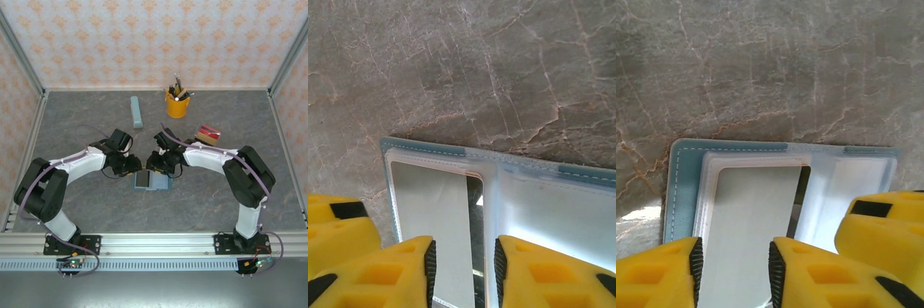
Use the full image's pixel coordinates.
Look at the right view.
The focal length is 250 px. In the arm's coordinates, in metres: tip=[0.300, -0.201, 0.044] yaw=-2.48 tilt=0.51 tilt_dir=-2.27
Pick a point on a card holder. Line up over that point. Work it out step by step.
Card holder: pixel (683, 193)
Spot straight below the gripper: (712, 219)
Error right in the picture ≈ -0.011 m
Error up in the picture ≈ 0.014 m
Picture right, in the arm's axes = (cos(yaw), sin(yaw)) = (cos(-2.48), sin(-2.48)) = (-0.789, -0.614)
Picture up, in the arm's axes = (-sin(yaw), cos(yaw)) = (0.614, -0.789)
Move = error right · picture right + error up · picture up = -0.011 · (-0.789, -0.614) + 0.014 · (0.614, -0.789) = (0.017, -0.004) m
Goal = tip + move = (0.300, -0.201) + (0.017, -0.004) = (0.317, -0.205) m
Length of the move = √(0.017² + (-0.004)²) = 0.017 m
Lined up before moving (within 0.02 m)? 0.017 < 0.02, so yes
